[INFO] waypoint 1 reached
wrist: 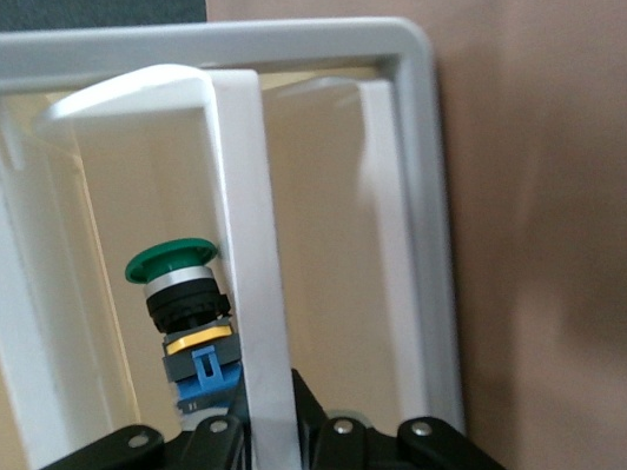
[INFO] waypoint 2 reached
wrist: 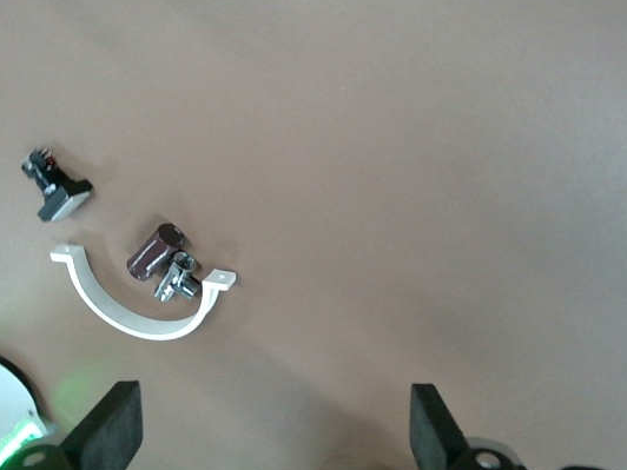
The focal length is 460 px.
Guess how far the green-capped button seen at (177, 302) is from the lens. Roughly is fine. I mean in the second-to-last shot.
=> approximately 15 centimeters
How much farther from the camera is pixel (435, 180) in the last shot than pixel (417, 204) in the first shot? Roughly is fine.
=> 20 centimeters
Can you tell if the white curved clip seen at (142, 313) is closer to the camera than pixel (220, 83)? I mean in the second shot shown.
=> no
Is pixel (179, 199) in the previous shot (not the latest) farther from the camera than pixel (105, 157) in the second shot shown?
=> no
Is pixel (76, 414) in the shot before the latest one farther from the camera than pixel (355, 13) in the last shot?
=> no
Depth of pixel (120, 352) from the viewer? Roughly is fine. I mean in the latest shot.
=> approximately 54 centimeters
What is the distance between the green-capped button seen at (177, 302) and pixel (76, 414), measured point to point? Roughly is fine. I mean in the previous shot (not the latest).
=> approximately 6 centimeters
